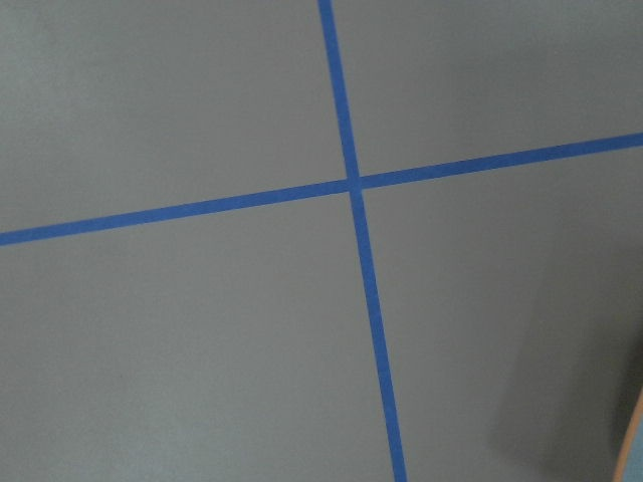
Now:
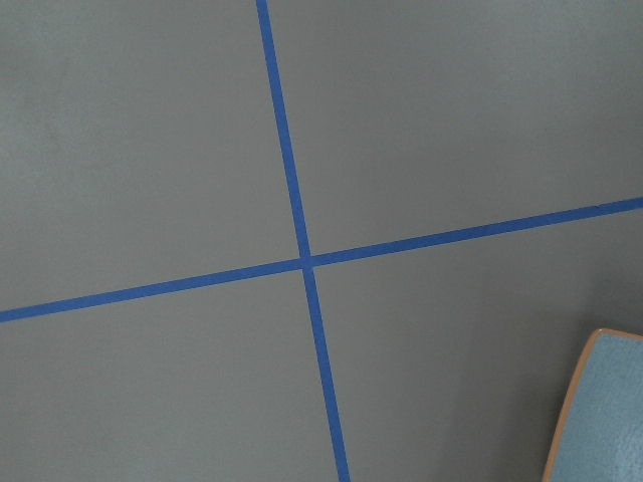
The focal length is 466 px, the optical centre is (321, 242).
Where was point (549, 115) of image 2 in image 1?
out of view
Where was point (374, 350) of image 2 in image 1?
[429, 286]
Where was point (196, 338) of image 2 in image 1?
[226, 269]
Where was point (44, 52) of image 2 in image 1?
out of view
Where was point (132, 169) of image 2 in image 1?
[148, 68]
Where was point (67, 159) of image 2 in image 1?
[70, 54]
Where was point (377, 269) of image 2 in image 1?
[436, 193]
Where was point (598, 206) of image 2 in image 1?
out of view
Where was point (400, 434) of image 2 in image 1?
[455, 378]
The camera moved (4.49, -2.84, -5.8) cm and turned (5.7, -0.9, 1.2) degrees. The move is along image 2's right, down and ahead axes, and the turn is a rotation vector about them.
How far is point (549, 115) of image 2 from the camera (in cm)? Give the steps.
In image 1: out of view, so can't triangulate
Depth by eye ≈ 43.3 cm
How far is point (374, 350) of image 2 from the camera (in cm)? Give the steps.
In image 1: (429, 286)
Lens distortion: small
Without the rotation = (429, 286) rotated by (-5.7, 0.9, -1.2) degrees = (440, 331)
Parallax in x = 440 - 374 = 66 px
Pixels from centre = 440 - 321 = 119 px
Depth = (focal length * move right - pixels from centre * move ahead) / parallax = (466 * 4.49 - 119 * (-5.8)) / 66 = (2092.34 - (-690.2)) / 66 = 2782.54 / 66 = 42.2 cm
